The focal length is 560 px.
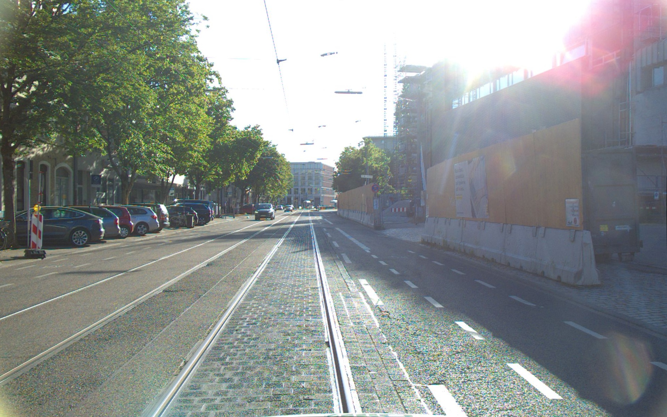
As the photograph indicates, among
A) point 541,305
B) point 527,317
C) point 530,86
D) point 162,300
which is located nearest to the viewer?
point 527,317

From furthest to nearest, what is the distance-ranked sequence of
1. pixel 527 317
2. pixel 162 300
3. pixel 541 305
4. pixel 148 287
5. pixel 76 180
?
pixel 76 180, pixel 148 287, pixel 162 300, pixel 541 305, pixel 527 317

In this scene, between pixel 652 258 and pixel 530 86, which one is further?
pixel 530 86

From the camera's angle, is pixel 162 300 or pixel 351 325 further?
pixel 162 300

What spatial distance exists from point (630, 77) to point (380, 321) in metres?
40.0

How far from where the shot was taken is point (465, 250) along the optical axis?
17.6 m

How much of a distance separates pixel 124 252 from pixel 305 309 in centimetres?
1265

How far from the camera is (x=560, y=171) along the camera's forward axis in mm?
11487

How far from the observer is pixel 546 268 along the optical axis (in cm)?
1190

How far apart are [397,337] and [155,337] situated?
2.77 meters

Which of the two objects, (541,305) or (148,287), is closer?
(541,305)

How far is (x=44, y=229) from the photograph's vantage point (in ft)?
56.4

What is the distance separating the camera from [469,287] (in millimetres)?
10066

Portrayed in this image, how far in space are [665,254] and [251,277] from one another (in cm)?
1020

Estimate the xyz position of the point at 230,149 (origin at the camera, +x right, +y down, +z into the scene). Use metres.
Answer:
(-9.41, -4.61, 48.53)

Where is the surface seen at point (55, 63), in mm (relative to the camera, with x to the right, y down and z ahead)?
(-9442, -4495, 18699)

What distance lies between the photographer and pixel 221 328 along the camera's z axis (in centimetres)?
704

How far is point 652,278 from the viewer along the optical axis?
1071cm

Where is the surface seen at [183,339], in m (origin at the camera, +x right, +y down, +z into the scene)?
(-1.79, 1.47, 6.45)

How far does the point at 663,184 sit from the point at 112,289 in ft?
124

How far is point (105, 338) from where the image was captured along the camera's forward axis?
645cm

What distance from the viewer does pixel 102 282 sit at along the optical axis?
1129cm

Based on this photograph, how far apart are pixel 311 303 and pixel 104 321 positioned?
2.93 meters
